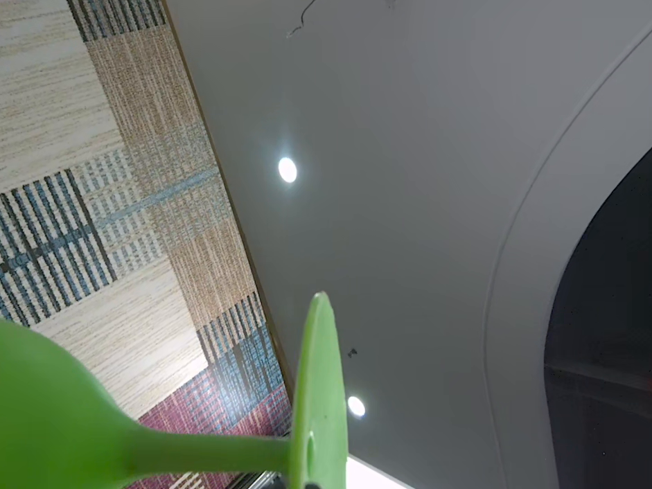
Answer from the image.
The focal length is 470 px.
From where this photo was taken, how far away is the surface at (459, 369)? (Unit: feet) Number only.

7.5

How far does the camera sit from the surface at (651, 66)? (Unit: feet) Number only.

4.2

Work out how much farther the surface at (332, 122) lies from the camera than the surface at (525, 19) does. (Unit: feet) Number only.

2.2

